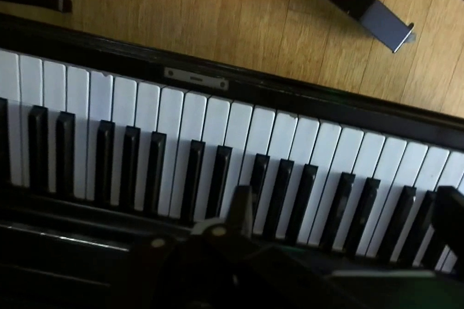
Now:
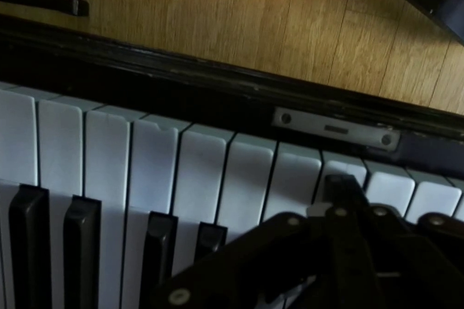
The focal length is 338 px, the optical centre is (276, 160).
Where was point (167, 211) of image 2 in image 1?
[109, 120]
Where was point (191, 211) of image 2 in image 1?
[121, 120]
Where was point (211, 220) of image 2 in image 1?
[132, 125]
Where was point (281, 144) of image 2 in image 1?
[168, 86]
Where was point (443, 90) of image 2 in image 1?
[370, 77]
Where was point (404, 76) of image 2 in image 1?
[338, 65]
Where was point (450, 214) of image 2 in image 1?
[249, 120]
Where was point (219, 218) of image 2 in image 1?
[136, 123]
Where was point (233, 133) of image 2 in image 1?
[143, 80]
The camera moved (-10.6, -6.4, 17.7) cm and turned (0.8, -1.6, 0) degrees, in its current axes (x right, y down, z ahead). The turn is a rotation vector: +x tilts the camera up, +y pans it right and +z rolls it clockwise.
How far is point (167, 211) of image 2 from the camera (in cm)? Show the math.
In image 1: (109, 120)
Lens distortion: small
With the camera's turn undone = (109, 120) rotated by (-0.8, 1.6, 0) degrees = (121, 125)
Parallax in y = 125 - 211 = -86 px
Pixels from centre = 125 - 160 = -35 px
Depth = (focal length · move down - pixels from centre · move ahead) / parallax = (338 · (-6.4) - (-35) · 17.7) / (-86) = (-2163.2 - (-619.5)) / (-86) = -1543.7 / (-86) = 17.9 cm
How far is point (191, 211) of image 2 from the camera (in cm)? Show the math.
In image 1: (121, 120)
Lens distortion: small
With the camera's turn undone = (121, 120) rotated by (-0.8, 1.6, 0) degrees = (133, 125)
Parallax in y = 125 - 211 = -86 px
Pixels from centre = 125 - 160 = -35 px
Depth = (focal length · move down - pixels from centre · move ahead) / parallax = (338 · (-6.4) - (-35) · 17.7) / (-86) = (-2163.2 - (-619.5)) / (-86) = -1543.7 / (-86) = 17.9 cm
